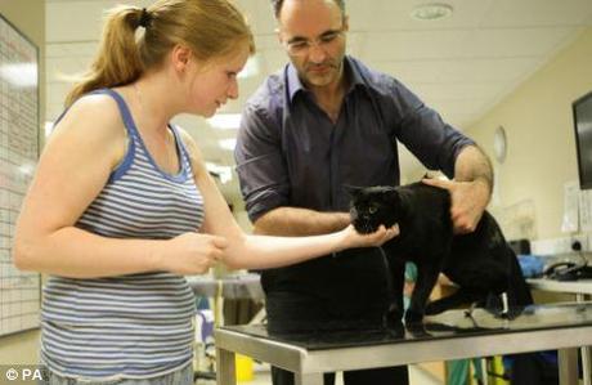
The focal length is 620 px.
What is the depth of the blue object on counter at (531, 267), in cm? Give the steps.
Endpoints: (518, 261), (545, 261)
True size ≈ 15.2 cm
Size in the image = 545 - 518 = 27 px
Distance from the camera = focal length × true size / size in the image = 620 × 15.2 / 27 = 349.0 cm
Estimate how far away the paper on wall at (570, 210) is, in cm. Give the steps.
Endpoints: (571, 181), (569, 233)
True size ≈ 34.4 cm
Size in the image = √((571 - 569)² + (233 - 181)²) = 52 px
Distance from the camera = focal length × true size / size in the image = 620 × 34.4 / 52 = 410.2 cm
